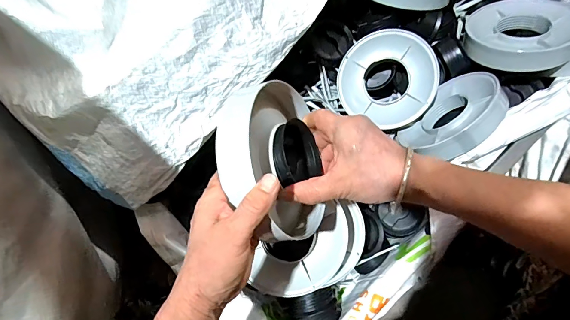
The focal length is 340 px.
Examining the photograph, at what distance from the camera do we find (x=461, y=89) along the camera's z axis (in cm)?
52.7

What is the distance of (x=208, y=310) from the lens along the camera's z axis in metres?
0.256

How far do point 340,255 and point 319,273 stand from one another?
3.5 centimetres

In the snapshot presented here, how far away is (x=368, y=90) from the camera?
595mm

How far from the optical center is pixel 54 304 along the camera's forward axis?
1.454 ft

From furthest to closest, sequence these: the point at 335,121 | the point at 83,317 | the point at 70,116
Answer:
the point at 83,317
the point at 70,116
the point at 335,121

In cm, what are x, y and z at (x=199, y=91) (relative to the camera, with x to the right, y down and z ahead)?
(-10.7, -8.6, 44.2)

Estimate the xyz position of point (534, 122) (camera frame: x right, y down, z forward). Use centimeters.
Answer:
(36.3, -5.3, 49.0)

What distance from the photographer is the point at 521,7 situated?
0.557 metres

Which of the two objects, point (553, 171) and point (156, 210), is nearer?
point (156, 210)

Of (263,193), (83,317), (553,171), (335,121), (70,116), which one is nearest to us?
(263,193)

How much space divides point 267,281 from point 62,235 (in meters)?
0.290

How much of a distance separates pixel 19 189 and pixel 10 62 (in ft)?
0.502

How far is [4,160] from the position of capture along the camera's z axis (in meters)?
0.440

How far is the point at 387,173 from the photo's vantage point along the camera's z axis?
11.19 inches

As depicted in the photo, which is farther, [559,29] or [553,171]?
[553,171]

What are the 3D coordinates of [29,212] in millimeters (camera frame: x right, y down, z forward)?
(-325, 67, 447)

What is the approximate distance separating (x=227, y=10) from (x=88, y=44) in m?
0.169

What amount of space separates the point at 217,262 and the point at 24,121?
0.314 meters

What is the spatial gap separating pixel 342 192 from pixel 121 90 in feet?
0.938

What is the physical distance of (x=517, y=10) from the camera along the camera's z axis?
554 millimetres

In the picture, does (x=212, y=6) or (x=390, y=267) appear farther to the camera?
(x=390, y=267)

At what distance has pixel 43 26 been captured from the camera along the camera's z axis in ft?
1.320
